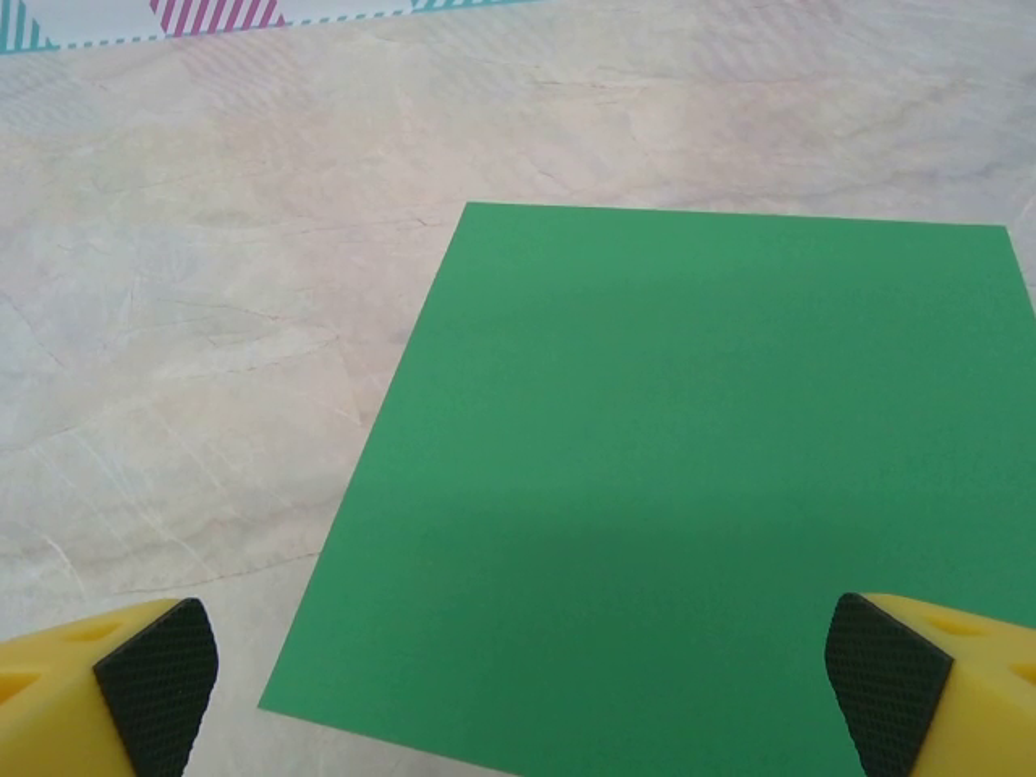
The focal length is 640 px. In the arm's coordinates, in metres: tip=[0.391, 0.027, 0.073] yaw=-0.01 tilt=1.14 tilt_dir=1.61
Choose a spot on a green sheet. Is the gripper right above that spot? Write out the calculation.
Green sheet: pixel (667, 429)
Where the gripper would land: (553, 721)
Offset right in the image ≈ 0.036 m
Offset up in the image ≈ 0.074 m
Image right, in the arm's axes = (cos(yaw), sin(yaw)) = (cos(-0.01), sin(-0.01)) = (1.000, -0.010)
Image up, in the arm's axes = (-sin(yaw), cos(yaw)) = (0.010, 1.000)
Move = offset right * image right + offset up * image up = 0.036 * (1.000, -0.010) + 0.074 * (0.010, 1.000) = (0.037, 0.074) m
New position = tip + move = (0.391, 0.027) + (0.037, 0.074) = (0.428, 0.101) m
Distance to move = sqrt(0.037^2 + 0.074^2) = 0.083 m
Lined up (within 0.02 m)? 0.083 >= 0.02, so no
